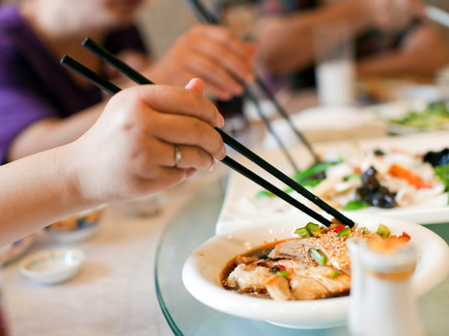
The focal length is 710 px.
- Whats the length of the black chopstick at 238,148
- I make the black chopstick at 238,148 about 212 mm.
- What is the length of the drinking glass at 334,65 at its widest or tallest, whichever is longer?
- It comes to about 137 mm.
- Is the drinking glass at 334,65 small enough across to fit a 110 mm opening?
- Yes
